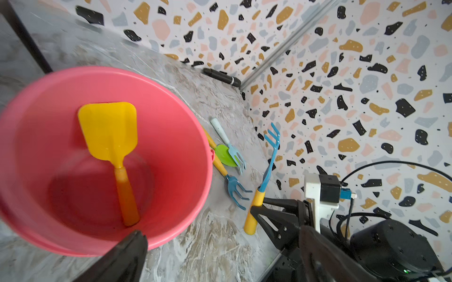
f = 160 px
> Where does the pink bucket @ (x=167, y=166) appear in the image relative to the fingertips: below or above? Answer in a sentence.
The pink bucket @ (x=167, y=166) appears above the fingertips in the image.
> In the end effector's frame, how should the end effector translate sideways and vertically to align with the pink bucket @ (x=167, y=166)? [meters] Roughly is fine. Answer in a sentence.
It's 0.11 meters left and 0.09 meters down.
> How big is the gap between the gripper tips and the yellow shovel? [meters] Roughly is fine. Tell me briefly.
Approximately 0.24 meters.
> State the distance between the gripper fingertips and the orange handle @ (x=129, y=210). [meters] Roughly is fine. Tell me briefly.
My estimate: 0.25 meters.
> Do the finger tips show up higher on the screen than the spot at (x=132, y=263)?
Yes.
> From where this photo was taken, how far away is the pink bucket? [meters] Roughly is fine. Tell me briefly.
0.32 meters or so.
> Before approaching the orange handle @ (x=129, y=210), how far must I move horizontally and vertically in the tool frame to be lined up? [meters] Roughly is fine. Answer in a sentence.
You'd move 0.17 meters left and 0.13 meters down.
